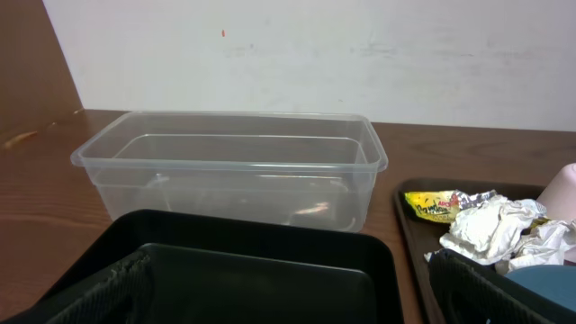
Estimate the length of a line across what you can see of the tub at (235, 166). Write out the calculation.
Physical size ≈ 31.1 cm
Opposite edges: (70, 158), (376, 174)
Apparent size = √((376 − 70)² + (174 − 158)²) = 306 px
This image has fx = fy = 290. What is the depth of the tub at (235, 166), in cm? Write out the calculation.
Distance = focal length × physical size / apparent size = 290 × 31.1 / 306 = 29.5 cm
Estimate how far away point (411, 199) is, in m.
0.361
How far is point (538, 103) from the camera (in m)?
0.549
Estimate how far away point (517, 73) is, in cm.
52.7
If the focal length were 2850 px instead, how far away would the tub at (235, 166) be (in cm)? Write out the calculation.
Distance = focal length × physical size / apparent size = 2850 × 31.1 / 306 = 289.7 cm
